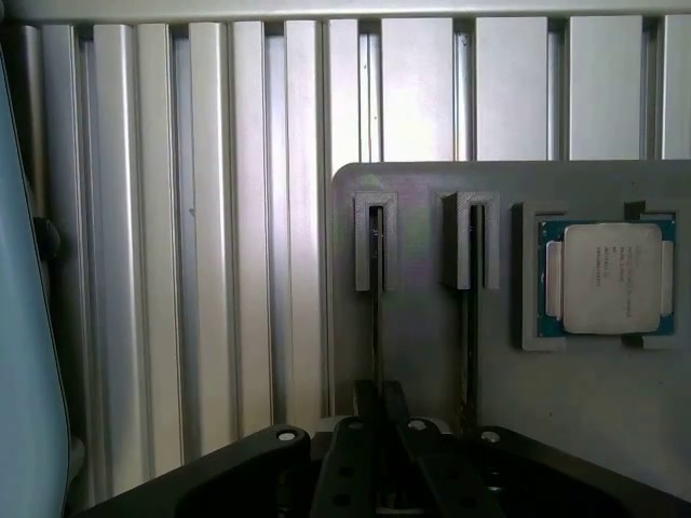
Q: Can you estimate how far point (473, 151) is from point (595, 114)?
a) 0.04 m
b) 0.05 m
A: b
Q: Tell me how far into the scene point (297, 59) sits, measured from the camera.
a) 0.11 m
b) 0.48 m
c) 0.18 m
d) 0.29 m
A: c
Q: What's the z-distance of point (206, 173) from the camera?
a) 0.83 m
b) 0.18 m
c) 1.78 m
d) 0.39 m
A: b
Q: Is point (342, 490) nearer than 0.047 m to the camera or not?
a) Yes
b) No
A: b
